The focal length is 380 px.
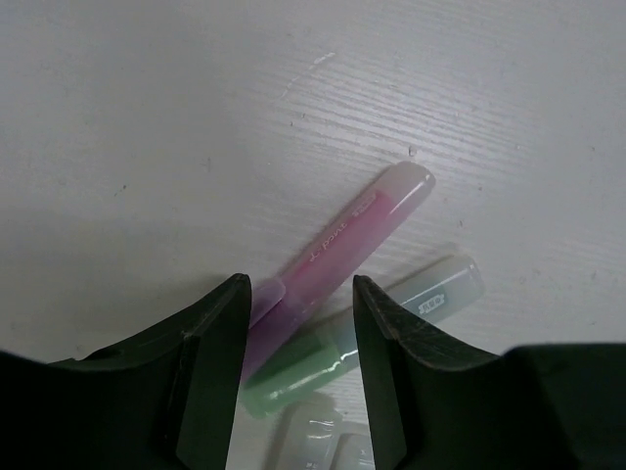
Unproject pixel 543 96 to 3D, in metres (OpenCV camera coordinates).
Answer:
(0.110, -0.069, 0.182)

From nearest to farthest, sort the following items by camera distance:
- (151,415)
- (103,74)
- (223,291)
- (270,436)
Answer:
(151,415), (223,291), (103,74), (270,436)

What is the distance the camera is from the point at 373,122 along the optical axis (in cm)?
16.9

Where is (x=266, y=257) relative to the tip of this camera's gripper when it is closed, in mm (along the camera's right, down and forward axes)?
(-15, -9, 17)

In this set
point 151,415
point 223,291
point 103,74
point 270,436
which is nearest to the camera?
point 151,415

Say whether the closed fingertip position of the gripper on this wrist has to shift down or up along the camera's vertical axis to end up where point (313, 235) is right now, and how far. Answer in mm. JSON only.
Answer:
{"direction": "up", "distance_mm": 18}

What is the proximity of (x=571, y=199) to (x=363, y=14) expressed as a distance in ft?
0.44

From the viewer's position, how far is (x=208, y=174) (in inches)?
6.27

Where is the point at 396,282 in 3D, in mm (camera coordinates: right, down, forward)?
(38, 20, 179)

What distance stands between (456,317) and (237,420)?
11.4 centimetres

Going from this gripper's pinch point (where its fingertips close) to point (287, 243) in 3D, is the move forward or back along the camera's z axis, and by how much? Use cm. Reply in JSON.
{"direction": "forward", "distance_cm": 1.8}

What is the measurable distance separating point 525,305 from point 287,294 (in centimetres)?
12.3

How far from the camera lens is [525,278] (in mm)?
191

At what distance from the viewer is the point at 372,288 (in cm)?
12.4

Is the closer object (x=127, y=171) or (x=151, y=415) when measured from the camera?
(x=151, y=415)

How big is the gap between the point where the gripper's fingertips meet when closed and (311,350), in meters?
0.03

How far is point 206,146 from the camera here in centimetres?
15.8

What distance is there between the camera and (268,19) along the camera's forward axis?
157 millimetres

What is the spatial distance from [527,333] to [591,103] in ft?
0.39

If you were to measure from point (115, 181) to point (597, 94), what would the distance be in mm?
227

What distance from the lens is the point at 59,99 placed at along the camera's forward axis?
14.7 centimetres

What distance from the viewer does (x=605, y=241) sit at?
7.74 inches

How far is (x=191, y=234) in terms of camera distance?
160 mm

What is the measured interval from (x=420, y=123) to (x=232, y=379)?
0.434ft

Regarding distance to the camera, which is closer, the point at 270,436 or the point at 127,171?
the point at 127,171

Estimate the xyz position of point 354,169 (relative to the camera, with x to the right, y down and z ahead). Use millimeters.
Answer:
(17, -31, 170)
